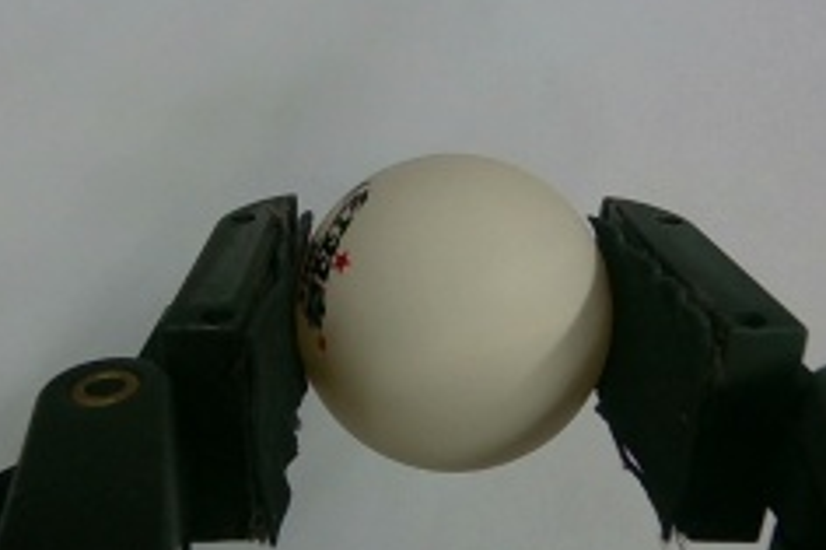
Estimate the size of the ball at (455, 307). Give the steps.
Real size ≈ 3.5 cm
Opposite edges: (455, 155), (455, 471)
Size in the image = 471 - 155 = 316 px
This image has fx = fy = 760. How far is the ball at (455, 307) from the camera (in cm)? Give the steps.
Distance from the camera = focal length * real size / size in the image = 760 * 3.5 / 316 = 8.4 cm
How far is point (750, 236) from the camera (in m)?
0.233
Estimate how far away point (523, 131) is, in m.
0.239
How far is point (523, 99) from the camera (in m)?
0.242
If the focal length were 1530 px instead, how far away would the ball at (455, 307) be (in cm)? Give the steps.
Distance from the camera = focal length * real size / size in the image = 1530 * 3.5 / 316 = 16.9 cm
